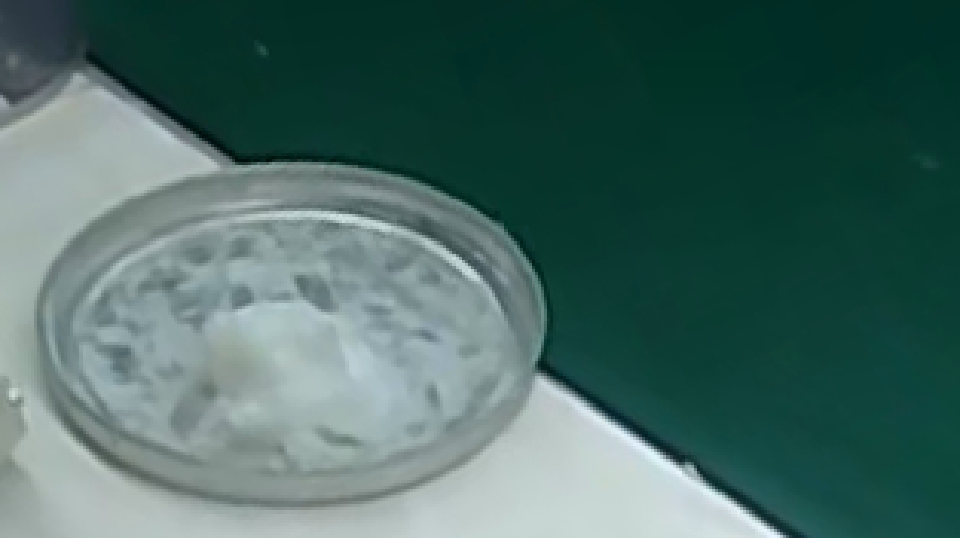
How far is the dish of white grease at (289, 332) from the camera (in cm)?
52.3
